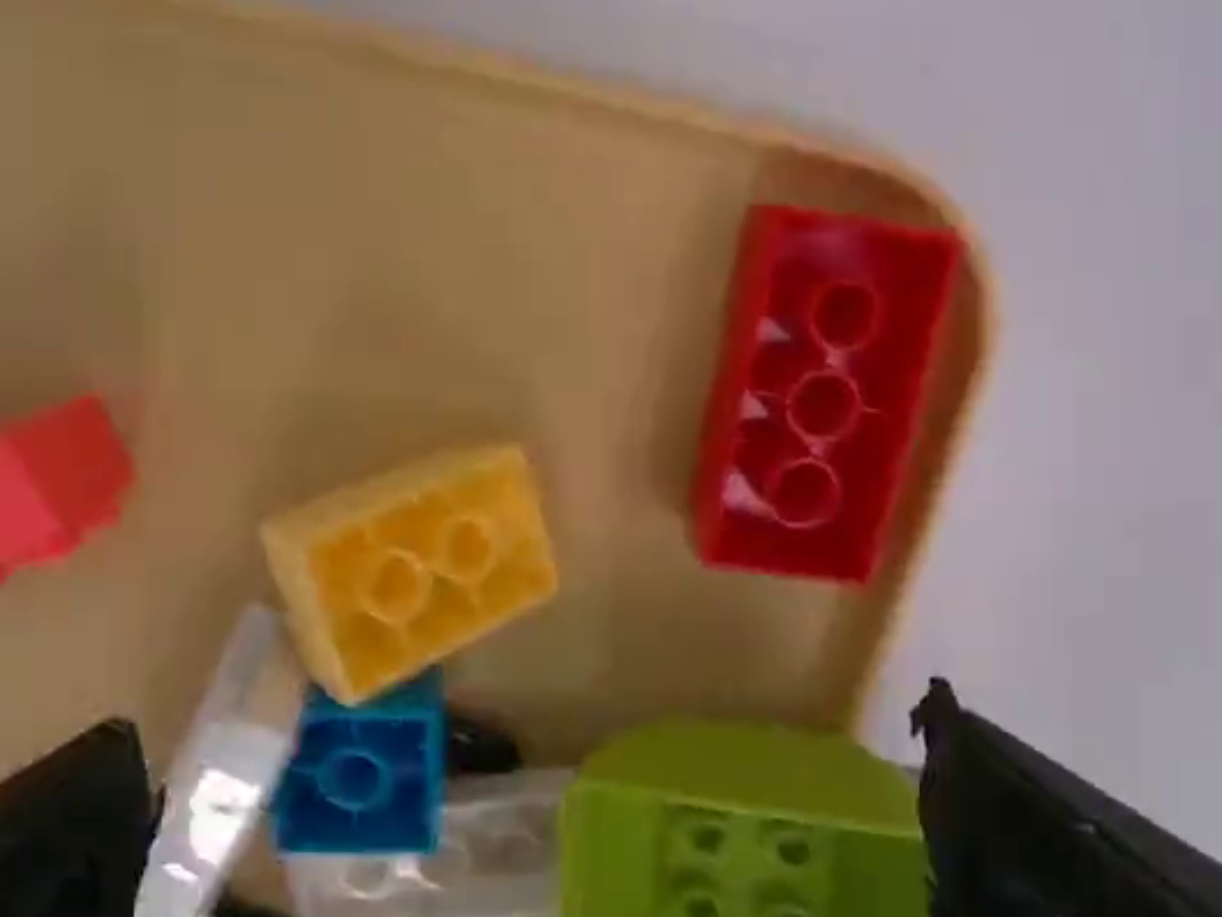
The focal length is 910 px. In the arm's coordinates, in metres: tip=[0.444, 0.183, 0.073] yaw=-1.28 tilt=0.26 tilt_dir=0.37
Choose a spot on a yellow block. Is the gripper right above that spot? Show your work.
Yellow block: pixel (410, 564)
Spot straight below the gripper: (544, 527)
Offset right in the picture ≈ -0.024 m
Offset up in the picture ≈ -0.003 m
Picture right, in the arm's axes = (cos(yaw), sin(yaw)) = (cos(-1.28), sin(-1.28)) = (0.287, -0.958)
Picture up, in the arm's axes = (-sin(yaw), cos(yaw)) = (0.958, 0.287)
Move = offset right * picture right + offset up * picture up = -0.024 * (0.287, -0.958) + (-0.003) * (0.958, 0.287) = (-0.010, 0.022) m
Target = tip + move = (0.444, 0.183) + (-0.010, 0.022) = (0.434, 0.205) m
Distance to move = sqrt((-0.010)^2 + 0.022^2) = 0.024 m
Lined up (within 0.02 m)? 0.024 >= 0.02, so no
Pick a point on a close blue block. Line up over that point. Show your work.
Close blue block: pixel (361, 772)
Spot straight below the gripper: (544, 527)
Offset right in the picture ≈ -0.035 m
Offset up in the picture ≈ -0.046 m
Picture right, in the arm's axes = (cos(yaw), sin(yaw)) = (cos(-1.28), sin(-1.28)) = (0.287, -0.958)
Picture up, in the arm's axes = (-sin(yaw), cos(yaw)) = (0.958, 0.287)
Move = offset right * picture right + offset up * picture up = -0.035 * (0.287, -0.958) + (-0.046) * (0.958, 0.287) = (-0.054, 0.020) m
Target = tip + move = (0.444, 0.183) + (-0.054, 0.020) = (0.390, 0.203) m
Distance to move = sqrt((-0.054)^2 + 0.020^2) = 0.058 m
Lined up already (within 0.02 m)? 0.058 >= 0.02, so no
